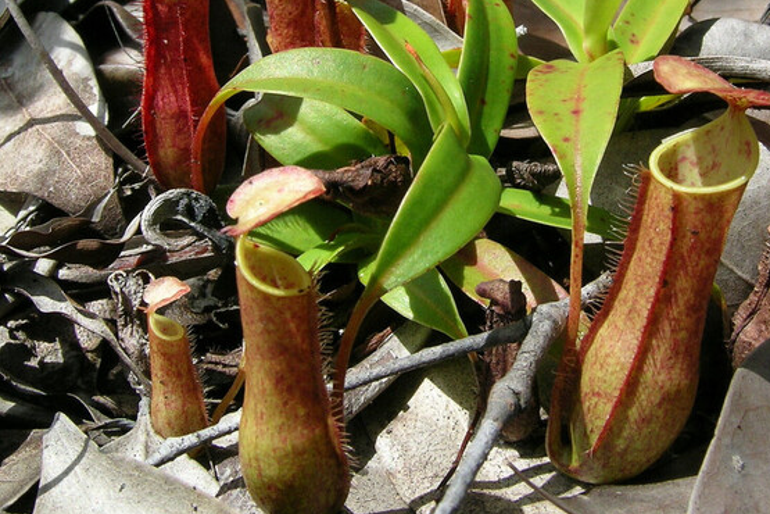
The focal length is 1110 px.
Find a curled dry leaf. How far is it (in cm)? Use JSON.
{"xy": [22, 124], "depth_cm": 33.8}
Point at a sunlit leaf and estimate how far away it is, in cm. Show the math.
Pixel: (577, 135)
Endpoints: (572, 341), (577, 63)
Size in the image = √((577 - 572)² + (341 - 63)²) = 278 px
True size ≈ 6.9 cm
Depth = focal length × true size / size in the image = 1110 × 6.9 / 278 = 27.6 cm
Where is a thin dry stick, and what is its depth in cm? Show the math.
Pixel: (357, 382)
Endpoints: (149, 457), (532, 318)
Size in the image = √((532 - 149)² + (457 - 318)²) = 407 px
True size ≈ 9.5 cm
Depth = focal length × true size / size in the image = 1110 × 9.5 / 407 = 25.9 cm
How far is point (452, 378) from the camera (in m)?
0.29
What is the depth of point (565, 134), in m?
0.27
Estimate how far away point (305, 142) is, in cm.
30.9
